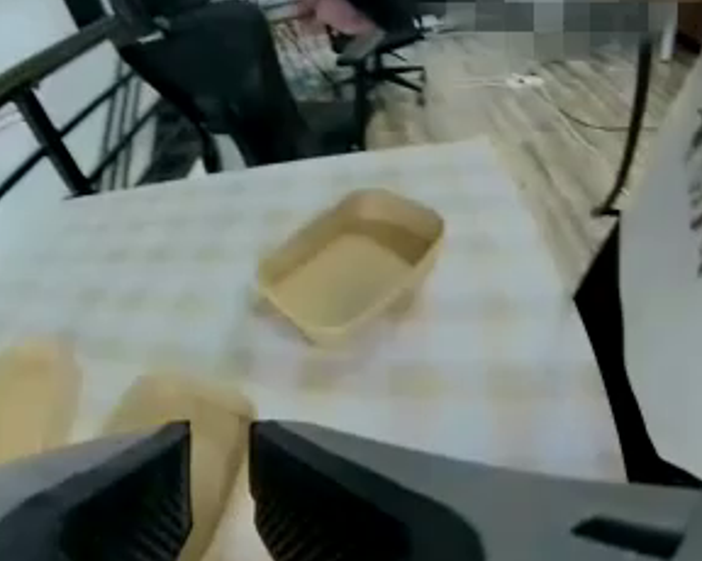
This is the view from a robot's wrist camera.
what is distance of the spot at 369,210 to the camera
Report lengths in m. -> 0.381
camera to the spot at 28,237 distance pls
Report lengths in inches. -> 19.1
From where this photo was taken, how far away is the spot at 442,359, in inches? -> 11.8
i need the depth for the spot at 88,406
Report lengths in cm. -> 27.8
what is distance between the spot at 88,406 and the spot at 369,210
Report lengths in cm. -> 33.7
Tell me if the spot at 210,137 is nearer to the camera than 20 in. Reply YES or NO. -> NO
